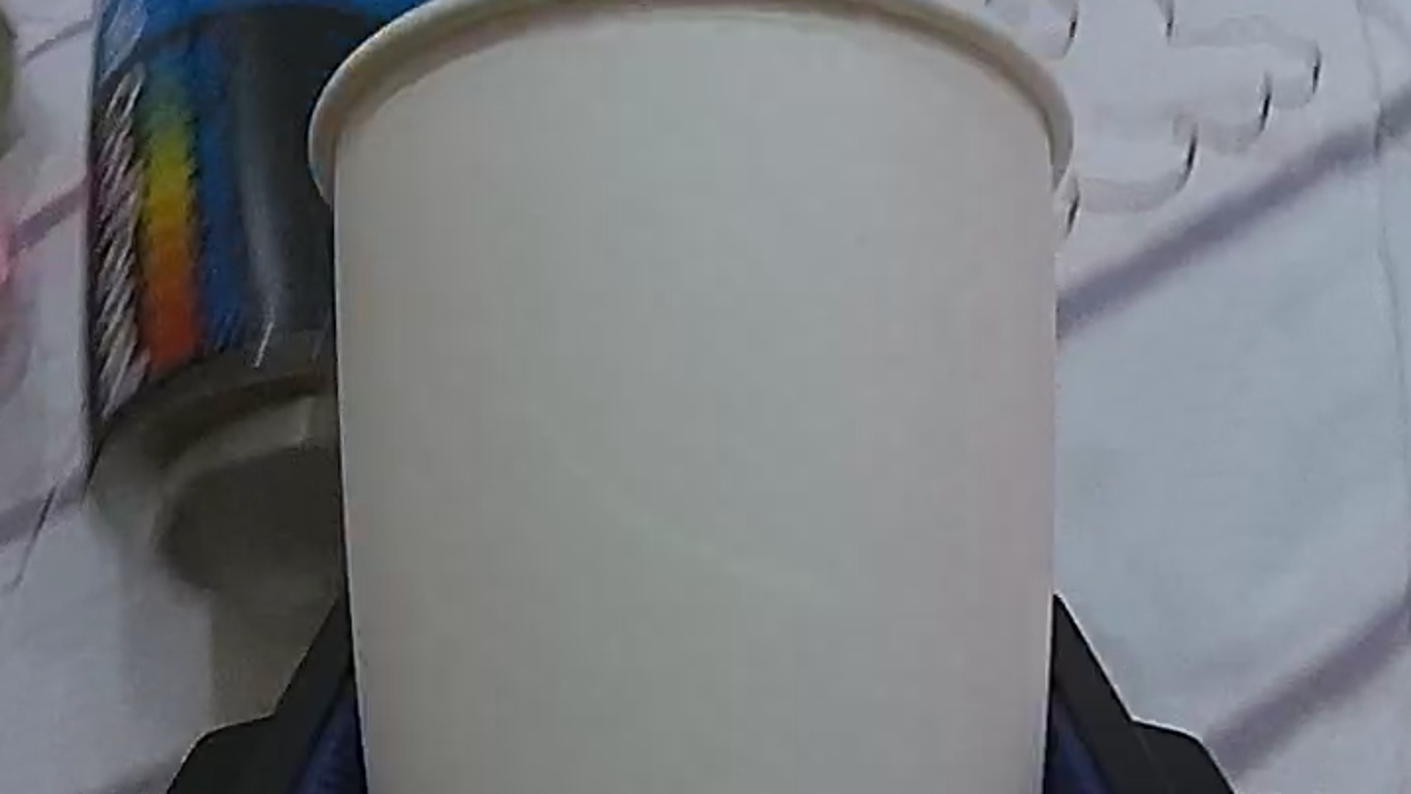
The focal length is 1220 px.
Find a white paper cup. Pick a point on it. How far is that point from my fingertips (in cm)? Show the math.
Where the fingertips would meet: pixel (704, 649), depth ≈ 12.9 cm
White paper cup: pixel (688, 242), depth ≈ 8.5 cm
Ahead = object depth - fingertip depth = 8.5 - 12.9 = -4.4 cm
Right of the fingertips ≈ -0.2 cm
Down from the fingertips ≈ -4.2 cm
Distance = √(ahead² + right² + down²) = √((-4.4)² + (-0.2)² + (-4.2)²) = 6.1 cm
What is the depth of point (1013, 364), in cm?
9.5
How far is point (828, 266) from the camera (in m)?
0.09
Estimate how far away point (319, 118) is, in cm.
10.3
